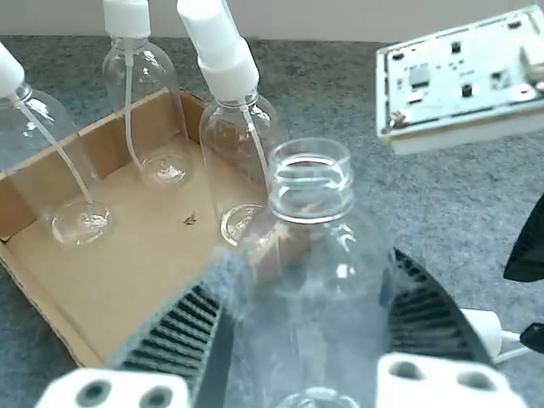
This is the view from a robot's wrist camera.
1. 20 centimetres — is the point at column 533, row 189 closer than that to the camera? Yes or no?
No.
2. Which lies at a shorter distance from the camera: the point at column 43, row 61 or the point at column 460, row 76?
The point at column 460, row 76.
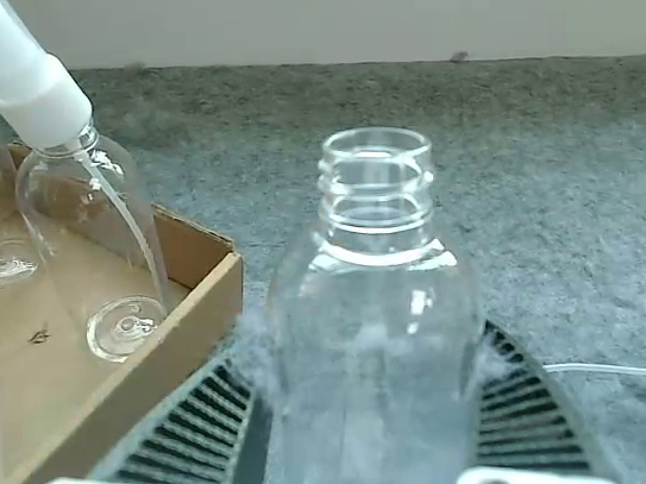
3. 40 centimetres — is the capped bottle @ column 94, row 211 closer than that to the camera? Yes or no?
Yes.
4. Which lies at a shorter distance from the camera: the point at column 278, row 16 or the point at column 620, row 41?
The point at column 278, row 16.
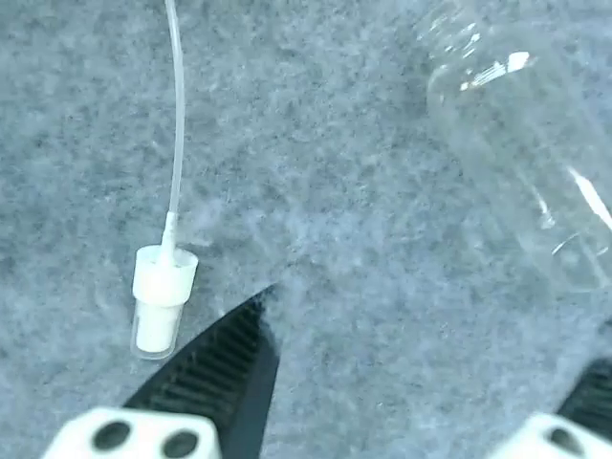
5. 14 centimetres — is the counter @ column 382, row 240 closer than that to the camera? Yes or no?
No.
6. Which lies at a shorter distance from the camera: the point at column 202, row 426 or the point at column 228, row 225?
The point at column 202, row 426.
